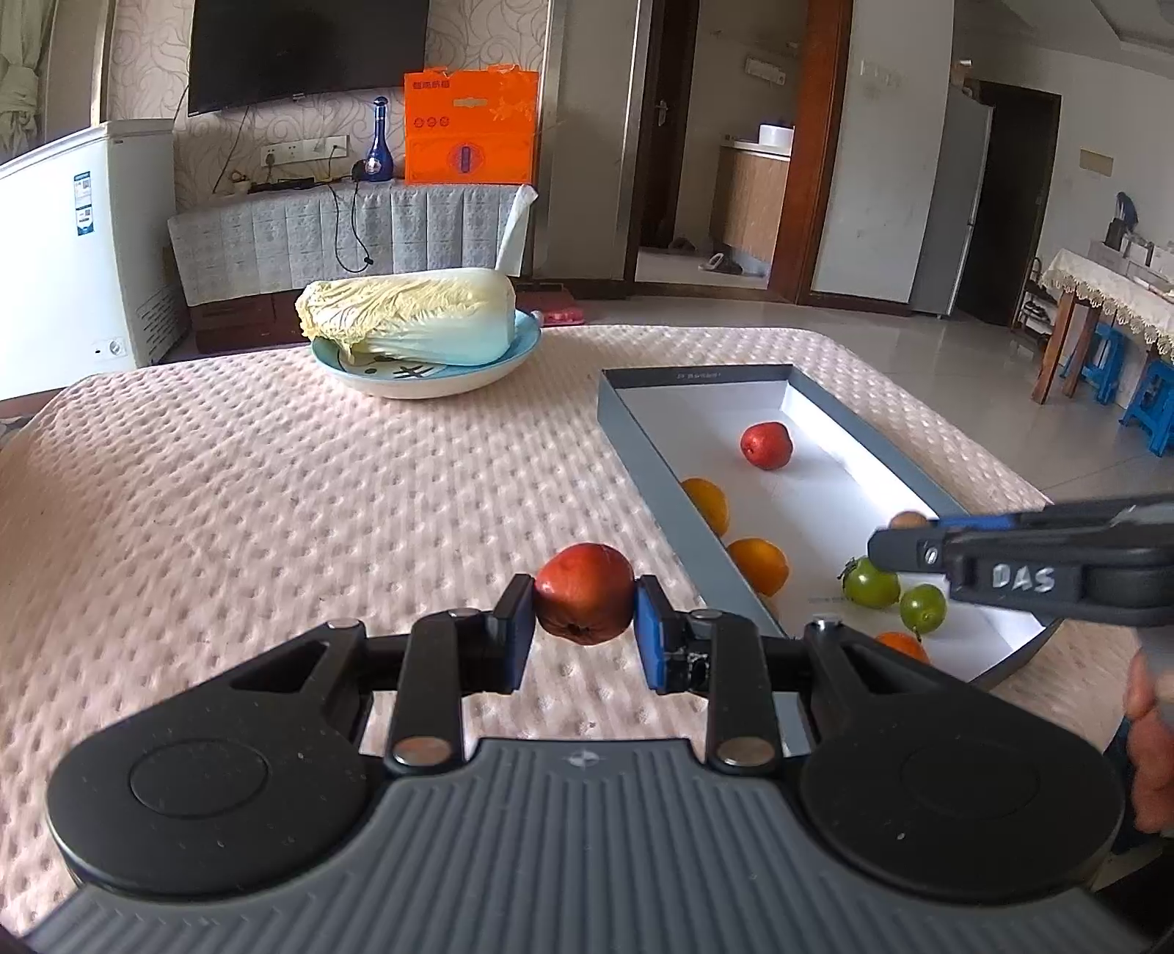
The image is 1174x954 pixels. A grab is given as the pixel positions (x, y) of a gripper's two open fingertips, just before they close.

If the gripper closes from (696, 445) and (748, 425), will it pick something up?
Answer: No

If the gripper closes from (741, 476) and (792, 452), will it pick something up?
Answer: Yes

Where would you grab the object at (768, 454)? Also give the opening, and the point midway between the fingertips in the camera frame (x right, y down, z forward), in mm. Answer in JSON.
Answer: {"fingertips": [[714, 451], [809, 465]], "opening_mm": 71, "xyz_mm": [125, -1, 372]}

